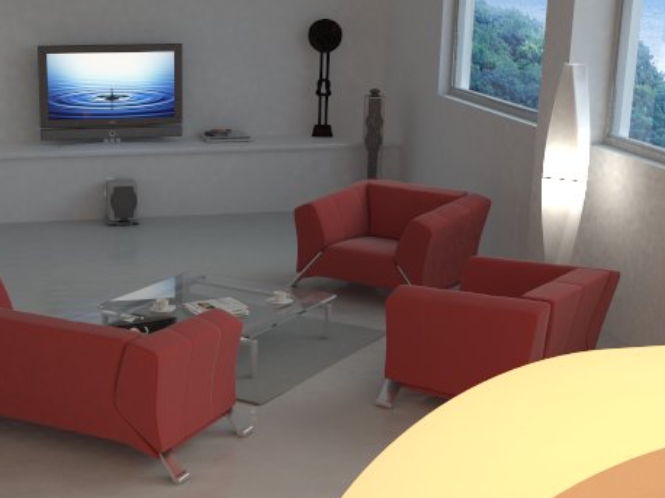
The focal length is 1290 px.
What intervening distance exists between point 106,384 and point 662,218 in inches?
152

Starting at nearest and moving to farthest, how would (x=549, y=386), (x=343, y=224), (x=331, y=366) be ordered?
(x=549, y=386) → (x=331, y=366) → (x=343, y=224)

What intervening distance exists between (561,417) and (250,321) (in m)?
5.46

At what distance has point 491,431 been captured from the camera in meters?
2.62

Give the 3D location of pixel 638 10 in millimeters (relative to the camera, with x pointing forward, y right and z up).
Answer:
(8771, 1963, 1531)

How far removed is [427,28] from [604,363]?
9.42m

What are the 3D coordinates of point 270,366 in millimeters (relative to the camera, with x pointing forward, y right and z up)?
(8004, -383, -732)

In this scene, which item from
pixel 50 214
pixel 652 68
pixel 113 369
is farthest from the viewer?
pixel 50 214

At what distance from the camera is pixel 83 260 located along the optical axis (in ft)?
34.4

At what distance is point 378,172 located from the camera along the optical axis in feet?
40.6

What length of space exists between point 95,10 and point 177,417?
264 inches

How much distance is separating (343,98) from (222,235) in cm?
238

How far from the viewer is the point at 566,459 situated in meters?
2.43

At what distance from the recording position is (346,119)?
1315 cm

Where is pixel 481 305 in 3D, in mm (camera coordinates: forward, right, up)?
(7043, 793, -309)

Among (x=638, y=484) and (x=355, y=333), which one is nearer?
(x=638, y=484)

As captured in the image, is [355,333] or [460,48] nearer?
[355,333]

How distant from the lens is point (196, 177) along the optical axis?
12.2 m

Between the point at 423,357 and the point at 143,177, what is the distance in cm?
541

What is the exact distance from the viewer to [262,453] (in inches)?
262

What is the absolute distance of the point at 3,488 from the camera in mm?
6097

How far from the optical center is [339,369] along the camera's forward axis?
8027 millimetres

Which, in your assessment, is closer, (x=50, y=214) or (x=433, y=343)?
(x=433, y=343)
